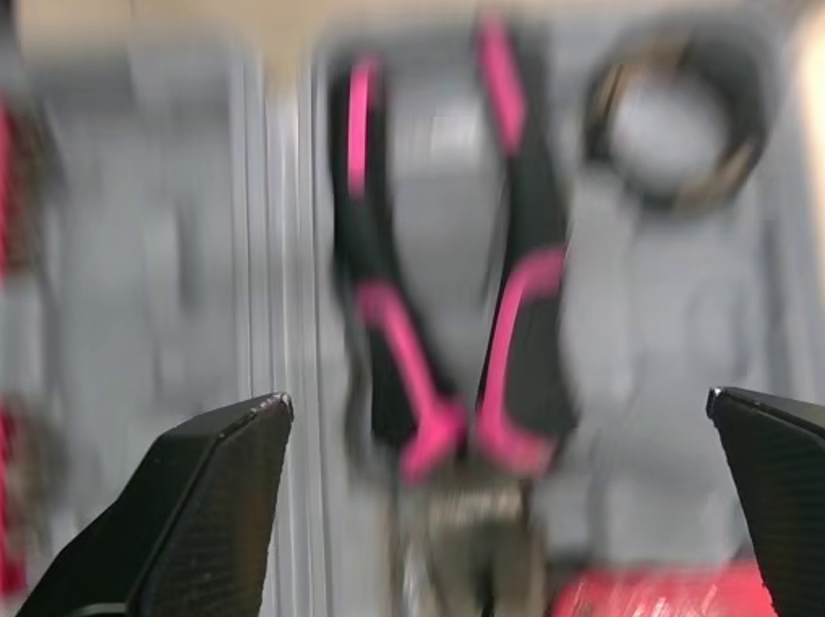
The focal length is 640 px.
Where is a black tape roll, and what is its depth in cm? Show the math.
Position in the image: (715, 62)
Edges: (584, 123), (767, 123)
Size in pixels = 767 - 584 = 183 px
Actual size ≈ 4.5 cm
Distance from the camera = focal length * actual size / size in pixels = 640 * 4.5 / 183 = 15.7 cm
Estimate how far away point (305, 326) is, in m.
0.158
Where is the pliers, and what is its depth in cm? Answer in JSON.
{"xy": [524, 407], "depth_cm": 14.5}
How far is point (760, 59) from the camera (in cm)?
15.8
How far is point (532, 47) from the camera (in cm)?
16.1
